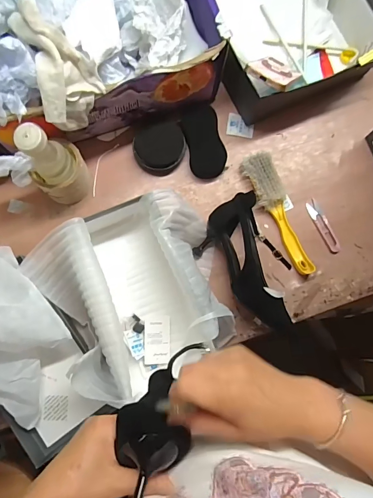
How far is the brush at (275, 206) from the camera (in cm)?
62.0
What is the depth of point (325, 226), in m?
0.629
